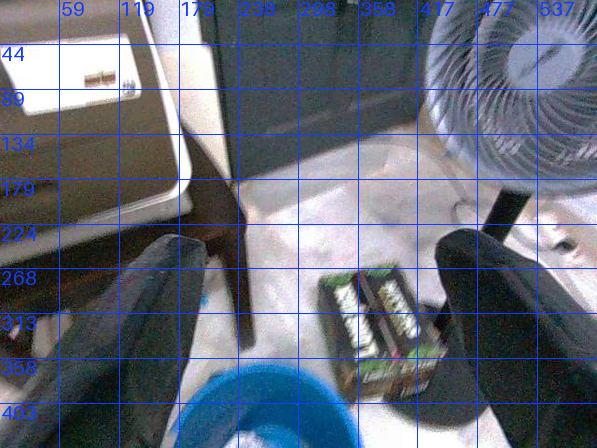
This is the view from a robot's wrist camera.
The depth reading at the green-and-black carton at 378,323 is 71.3 cm.
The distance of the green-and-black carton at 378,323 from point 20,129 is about 61.4 cm.
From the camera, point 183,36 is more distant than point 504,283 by 72.8 cm.
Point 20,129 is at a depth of 32.6 cm.
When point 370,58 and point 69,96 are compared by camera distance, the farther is point 370,58.
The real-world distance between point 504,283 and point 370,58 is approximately 116.0 cm.
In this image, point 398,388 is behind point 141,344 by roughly 65.2 cm.
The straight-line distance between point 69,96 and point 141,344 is 34.7 cm.
